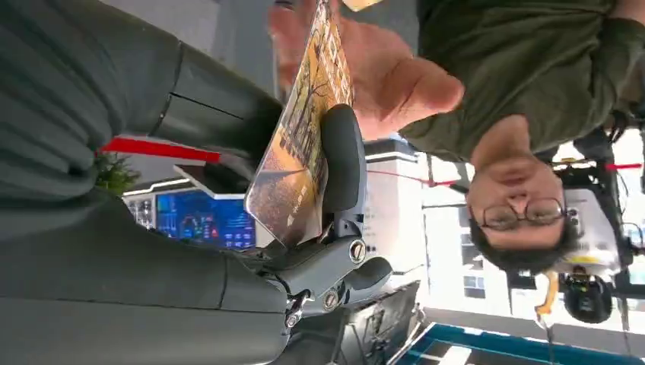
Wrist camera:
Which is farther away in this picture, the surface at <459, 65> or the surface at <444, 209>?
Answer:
the surface at <444, 209>
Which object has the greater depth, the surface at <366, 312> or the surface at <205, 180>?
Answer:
the surface at <366, 312>
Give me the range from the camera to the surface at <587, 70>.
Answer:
65.6 cm
